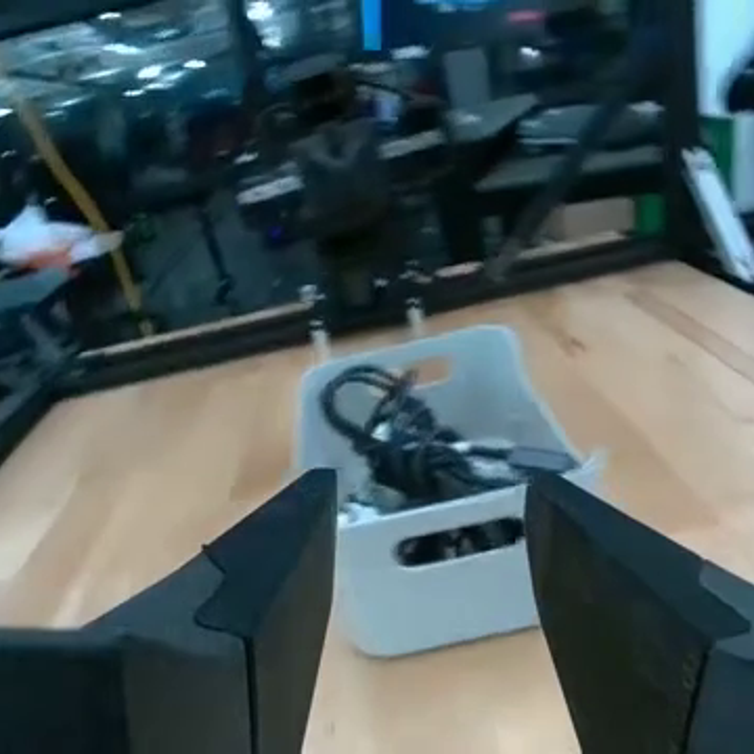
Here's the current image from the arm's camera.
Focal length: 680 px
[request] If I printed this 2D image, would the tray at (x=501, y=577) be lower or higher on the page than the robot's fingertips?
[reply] lower
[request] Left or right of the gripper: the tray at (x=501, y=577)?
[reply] right
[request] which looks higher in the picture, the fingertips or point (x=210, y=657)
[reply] the fingertips
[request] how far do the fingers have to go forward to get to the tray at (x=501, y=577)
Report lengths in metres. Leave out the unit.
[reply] 0.159
